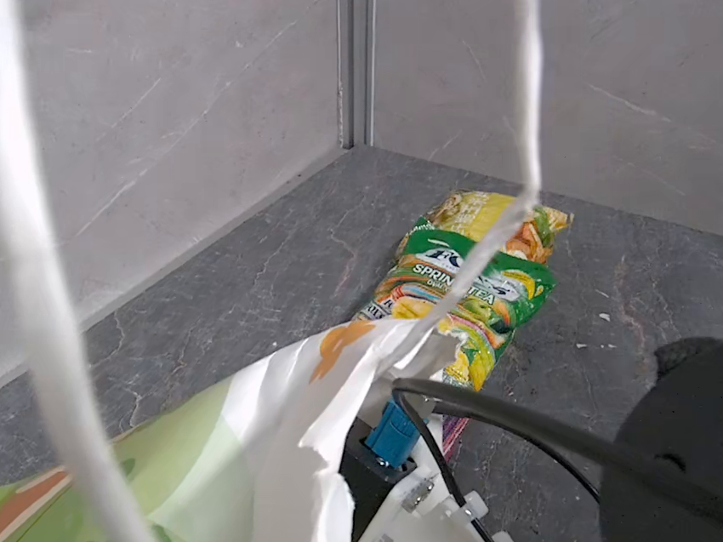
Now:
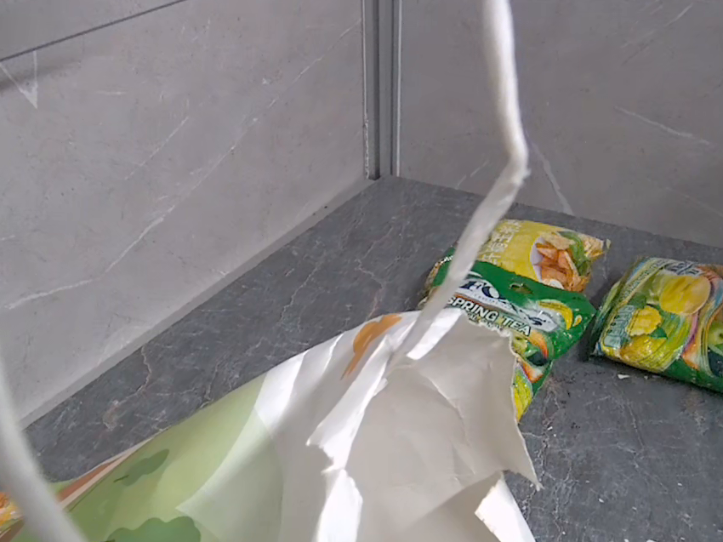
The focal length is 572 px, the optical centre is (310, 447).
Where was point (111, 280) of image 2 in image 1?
[83, 243]
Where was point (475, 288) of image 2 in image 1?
[442, 257]
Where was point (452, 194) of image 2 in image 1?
[424, 165]
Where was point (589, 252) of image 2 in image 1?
[554, 225]
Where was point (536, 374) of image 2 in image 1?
[499, 342]
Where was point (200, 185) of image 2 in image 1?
[172, 148]
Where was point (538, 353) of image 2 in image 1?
[501, 321]
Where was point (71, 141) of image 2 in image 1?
[40, 99]
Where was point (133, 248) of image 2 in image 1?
[104, 212]
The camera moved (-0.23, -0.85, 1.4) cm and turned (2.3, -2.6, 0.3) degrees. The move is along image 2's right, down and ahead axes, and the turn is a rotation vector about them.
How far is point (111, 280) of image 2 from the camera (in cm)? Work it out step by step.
Match in image 1: (83, 243)
Lens distortion: small, but non-square pixels can throw off triangulation
Depth ~ 53.6 cm
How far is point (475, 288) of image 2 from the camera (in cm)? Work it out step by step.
Match in image 1: (442, 257)
Lens distortion: small, but non-square pixels can throw off triangulation
Depth ~ 47.2 cm
